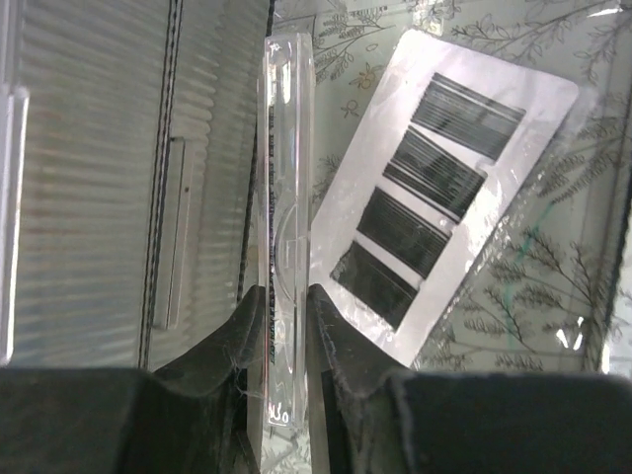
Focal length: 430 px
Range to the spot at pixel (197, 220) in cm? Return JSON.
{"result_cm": 16.5}
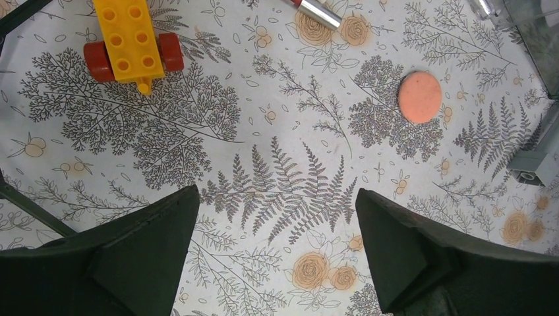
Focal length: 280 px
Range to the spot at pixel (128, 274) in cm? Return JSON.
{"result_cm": 8.3}
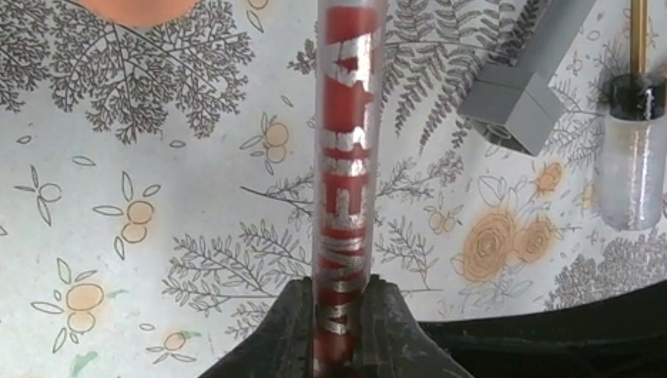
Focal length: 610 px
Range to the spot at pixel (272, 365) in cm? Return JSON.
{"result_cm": 8.9}
